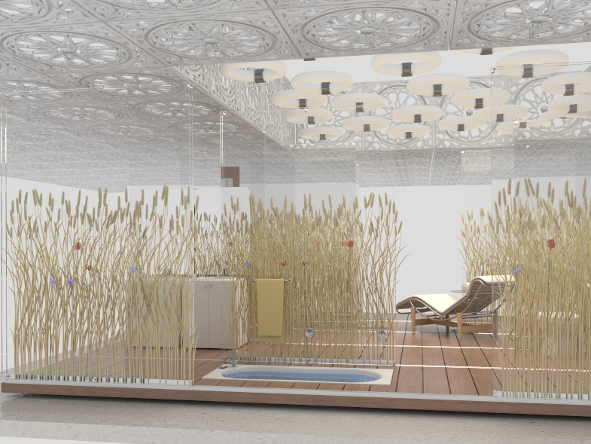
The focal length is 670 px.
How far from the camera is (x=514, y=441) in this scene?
4.64 metres

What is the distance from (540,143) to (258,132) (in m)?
2.87

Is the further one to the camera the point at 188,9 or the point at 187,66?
the point at 187,66

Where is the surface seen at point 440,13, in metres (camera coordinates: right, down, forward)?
(1.00, -1.42, 4.63)

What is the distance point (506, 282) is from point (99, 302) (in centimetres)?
344

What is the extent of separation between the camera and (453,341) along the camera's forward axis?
324 inches

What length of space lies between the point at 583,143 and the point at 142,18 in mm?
3407

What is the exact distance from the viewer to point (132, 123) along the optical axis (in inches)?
230

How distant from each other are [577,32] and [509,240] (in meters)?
1.63

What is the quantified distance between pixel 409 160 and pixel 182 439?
29.6 ft

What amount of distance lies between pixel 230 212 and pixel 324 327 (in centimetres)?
153

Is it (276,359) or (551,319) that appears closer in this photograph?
(551,319)

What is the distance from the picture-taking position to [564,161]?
5185 millimetres

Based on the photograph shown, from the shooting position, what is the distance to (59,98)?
19.6 feet

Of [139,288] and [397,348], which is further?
[397,348]

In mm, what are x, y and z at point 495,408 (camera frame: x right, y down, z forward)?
(1579, 1473, 5240)

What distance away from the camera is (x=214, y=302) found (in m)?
7.67

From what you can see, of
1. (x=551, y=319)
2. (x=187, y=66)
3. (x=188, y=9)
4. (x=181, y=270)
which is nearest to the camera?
(x=188, y=9)

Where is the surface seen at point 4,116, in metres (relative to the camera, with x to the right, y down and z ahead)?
(-2.64, -0.96, 6.08)

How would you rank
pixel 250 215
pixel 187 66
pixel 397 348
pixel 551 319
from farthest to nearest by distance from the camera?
pixel 397 348 > pixel 250 215 > pixel 187 66 > pixel 551 319

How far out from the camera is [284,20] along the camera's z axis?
15.6 ft

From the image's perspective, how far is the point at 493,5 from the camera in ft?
14.7

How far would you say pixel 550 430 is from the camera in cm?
489
